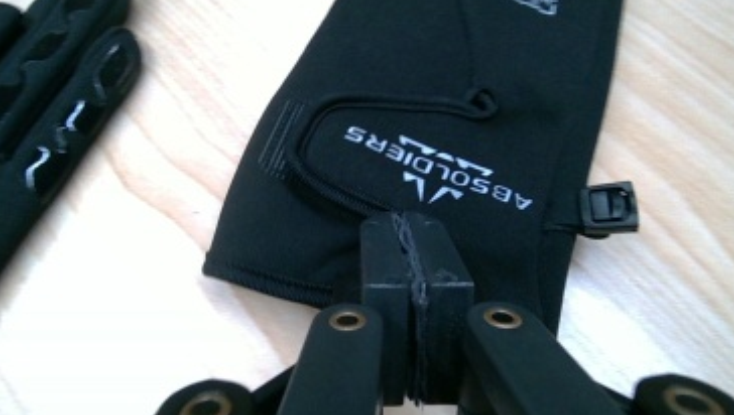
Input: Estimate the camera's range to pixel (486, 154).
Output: 0.118 meters
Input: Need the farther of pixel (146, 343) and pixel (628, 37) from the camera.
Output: pixel (628, 37)
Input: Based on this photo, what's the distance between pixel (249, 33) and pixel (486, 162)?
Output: 0.101 meters
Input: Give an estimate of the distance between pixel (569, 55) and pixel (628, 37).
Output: 0.038 meters
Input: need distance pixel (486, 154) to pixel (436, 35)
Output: 0.055 meters
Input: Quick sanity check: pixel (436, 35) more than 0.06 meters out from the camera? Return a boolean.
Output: true
